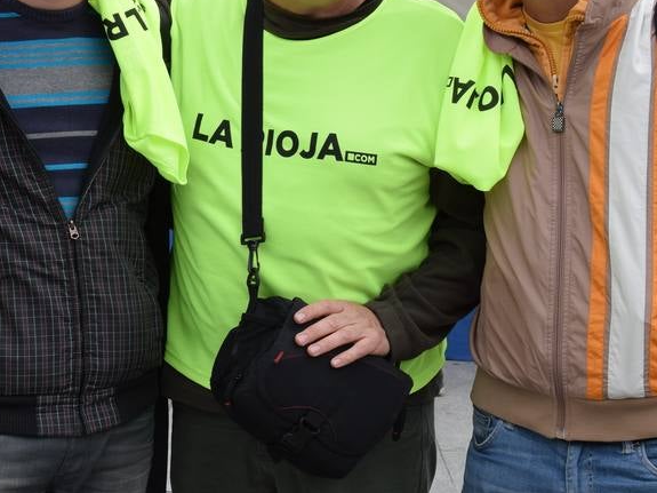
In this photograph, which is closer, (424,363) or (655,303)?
(655,303)

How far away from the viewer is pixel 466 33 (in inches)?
80.1

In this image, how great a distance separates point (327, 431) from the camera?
2014 mm

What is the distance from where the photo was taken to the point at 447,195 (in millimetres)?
2124

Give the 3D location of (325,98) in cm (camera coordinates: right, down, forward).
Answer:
(-1, -26, 212)

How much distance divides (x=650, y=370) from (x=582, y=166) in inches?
13.0

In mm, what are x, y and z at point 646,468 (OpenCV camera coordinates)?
(488, 343, 1928)

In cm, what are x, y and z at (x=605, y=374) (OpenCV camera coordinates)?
(42, 20, 191)

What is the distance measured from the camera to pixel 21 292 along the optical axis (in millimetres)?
1956

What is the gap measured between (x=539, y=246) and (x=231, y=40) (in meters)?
0.68

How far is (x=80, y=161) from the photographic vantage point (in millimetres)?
2018

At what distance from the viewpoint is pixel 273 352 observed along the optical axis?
6.53 ft

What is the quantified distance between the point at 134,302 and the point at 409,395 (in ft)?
1.74

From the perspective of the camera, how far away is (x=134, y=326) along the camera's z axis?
2.06 m

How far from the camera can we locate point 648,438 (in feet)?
6.36

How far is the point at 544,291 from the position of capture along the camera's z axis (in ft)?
6.39

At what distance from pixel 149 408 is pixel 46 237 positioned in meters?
0.40

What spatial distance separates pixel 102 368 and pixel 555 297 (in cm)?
76

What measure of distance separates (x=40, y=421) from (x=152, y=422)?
0.89 ft

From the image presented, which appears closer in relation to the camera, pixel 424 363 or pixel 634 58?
pixel 634 58
